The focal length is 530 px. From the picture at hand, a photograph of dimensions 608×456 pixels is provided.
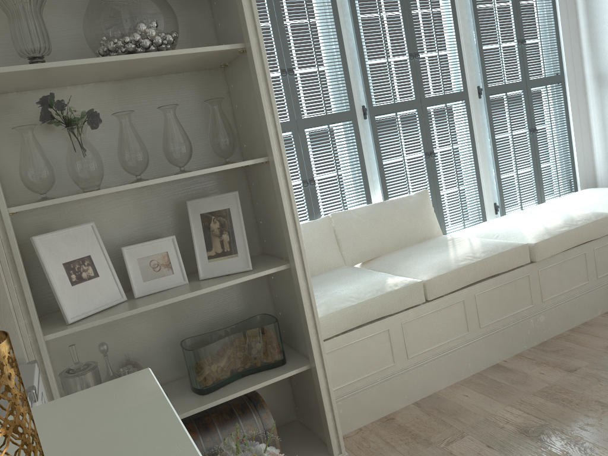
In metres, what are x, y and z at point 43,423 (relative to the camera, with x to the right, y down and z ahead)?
(-0.25, 0.19, 0.51)

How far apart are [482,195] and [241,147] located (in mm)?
2295

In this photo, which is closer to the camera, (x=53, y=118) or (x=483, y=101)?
(x=53, y=118)

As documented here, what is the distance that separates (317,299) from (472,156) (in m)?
1.86

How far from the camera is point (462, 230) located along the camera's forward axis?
370 cm

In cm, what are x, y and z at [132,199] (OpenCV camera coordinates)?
(-67, -11, 205)

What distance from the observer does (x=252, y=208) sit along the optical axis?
7.44ft

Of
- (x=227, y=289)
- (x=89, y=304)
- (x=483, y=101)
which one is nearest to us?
(x=89, y=304)

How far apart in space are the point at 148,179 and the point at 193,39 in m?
0.59

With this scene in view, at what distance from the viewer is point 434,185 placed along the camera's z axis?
12.1 feet

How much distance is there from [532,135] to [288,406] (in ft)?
9.60

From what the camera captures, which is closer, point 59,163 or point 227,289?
point 59,163

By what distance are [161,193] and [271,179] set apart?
17.7 inches

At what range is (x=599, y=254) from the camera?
3.35 metres

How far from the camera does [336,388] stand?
2546 mm

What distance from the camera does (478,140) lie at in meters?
3.91

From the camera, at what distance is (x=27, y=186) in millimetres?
1735

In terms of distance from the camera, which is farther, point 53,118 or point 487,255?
point 487,255

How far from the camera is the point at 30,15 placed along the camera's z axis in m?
1.67

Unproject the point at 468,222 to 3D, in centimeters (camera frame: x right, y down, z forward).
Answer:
(120, -4, 385)

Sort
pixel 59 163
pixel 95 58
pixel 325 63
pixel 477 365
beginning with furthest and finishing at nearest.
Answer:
pixel 325 63, pixel 477 365, pixel 59 163, pixel 95 58

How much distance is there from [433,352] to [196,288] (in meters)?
1.48

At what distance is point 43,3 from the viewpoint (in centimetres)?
171
